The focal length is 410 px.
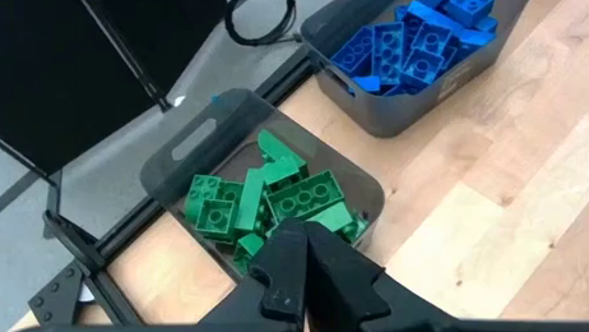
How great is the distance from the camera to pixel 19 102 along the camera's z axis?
1.284m

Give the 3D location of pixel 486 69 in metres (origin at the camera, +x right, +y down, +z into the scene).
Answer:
(0.209, -0.105, 0.470)

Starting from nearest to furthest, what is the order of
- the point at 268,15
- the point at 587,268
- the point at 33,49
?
the point at 587,268
the point at 33,49
the point at 268,15

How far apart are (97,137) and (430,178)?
1.475m

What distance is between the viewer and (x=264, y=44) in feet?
5.543

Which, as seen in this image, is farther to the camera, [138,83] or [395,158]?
[138,83]

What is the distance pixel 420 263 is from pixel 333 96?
201mm

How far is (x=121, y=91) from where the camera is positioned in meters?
1.493

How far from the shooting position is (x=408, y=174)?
42.5 centimetres

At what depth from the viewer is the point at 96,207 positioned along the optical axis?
1.462 metres

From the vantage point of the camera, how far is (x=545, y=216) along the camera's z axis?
38.5 centimetres

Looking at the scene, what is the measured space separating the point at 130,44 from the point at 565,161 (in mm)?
1358

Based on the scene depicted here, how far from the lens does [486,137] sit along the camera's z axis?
1.416ft

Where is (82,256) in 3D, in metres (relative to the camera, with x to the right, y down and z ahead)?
(-0.215, 0.091, 0.399)

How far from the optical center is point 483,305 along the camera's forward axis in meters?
0.356

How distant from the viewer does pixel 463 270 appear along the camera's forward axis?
1.223ft

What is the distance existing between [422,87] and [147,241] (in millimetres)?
329

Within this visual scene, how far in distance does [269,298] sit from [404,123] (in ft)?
1.283

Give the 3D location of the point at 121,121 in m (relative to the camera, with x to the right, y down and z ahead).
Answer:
(-0.685, -0.174, 1.590)

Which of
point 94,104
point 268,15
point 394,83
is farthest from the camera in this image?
point 268,15

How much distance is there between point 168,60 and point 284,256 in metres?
1.649

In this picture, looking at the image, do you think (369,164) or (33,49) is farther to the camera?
(33,49)

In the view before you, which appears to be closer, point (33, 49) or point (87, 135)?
point (33, 49)
